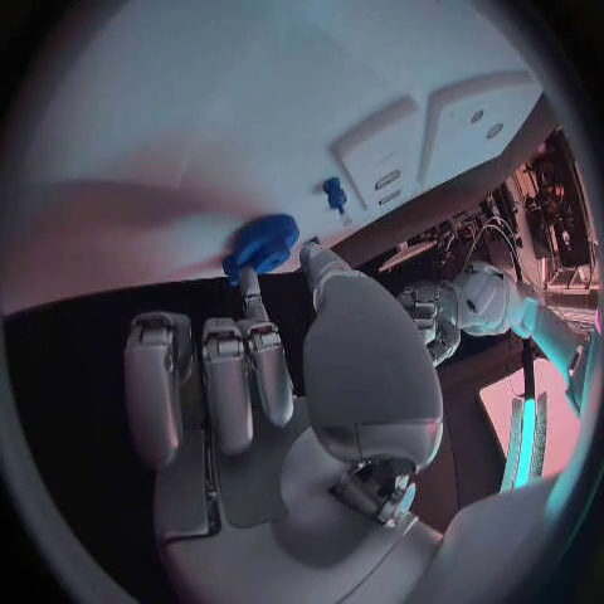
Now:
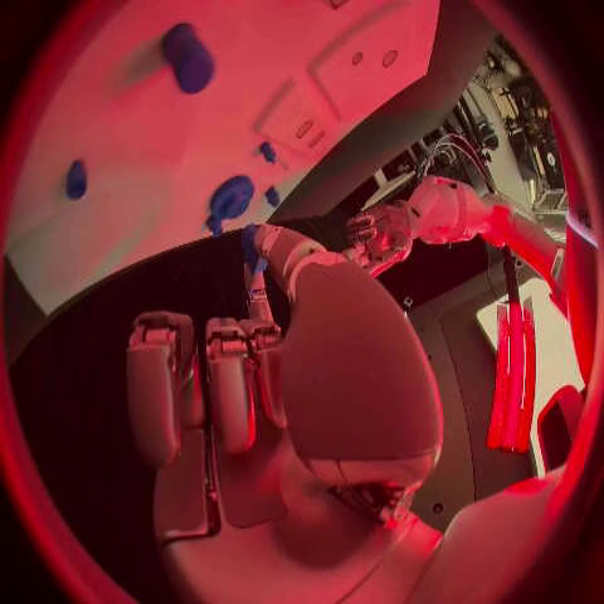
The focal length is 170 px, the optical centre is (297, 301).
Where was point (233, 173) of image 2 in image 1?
[278, 208]
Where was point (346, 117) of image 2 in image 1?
[423, 181]
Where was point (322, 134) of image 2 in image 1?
[397, 193]
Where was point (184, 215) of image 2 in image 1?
[195, 247]
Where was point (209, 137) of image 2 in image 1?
[264, 130]
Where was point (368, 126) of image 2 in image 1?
[431, 195]
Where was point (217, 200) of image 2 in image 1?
[247, 240]
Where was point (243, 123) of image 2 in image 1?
[323, 134]
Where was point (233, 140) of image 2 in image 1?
[298, 155]
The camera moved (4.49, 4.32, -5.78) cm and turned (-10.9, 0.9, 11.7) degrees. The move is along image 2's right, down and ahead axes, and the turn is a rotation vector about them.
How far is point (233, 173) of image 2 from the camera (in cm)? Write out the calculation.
In image 1: (278, 208)
Lens distortion: too large to triangulate
Estimated depth ≈ 16.7 cm
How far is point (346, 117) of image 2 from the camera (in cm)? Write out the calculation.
In image 1: (423, 181)
Lens distortion: too large to triangulate
Estimated depth ≈ 17.6 cm
